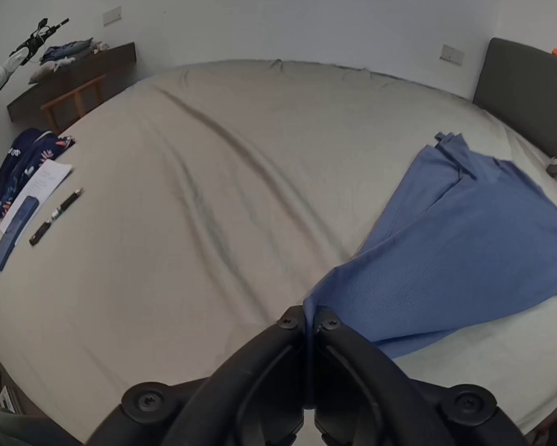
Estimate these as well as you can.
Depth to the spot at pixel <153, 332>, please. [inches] 6.9 in
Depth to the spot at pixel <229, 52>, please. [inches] 41.6 in
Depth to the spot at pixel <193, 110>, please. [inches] 20.4 in
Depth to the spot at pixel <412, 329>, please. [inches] 6.4 in
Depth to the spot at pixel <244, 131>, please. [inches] 16.7 in
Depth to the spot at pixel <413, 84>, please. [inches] 36.9 in
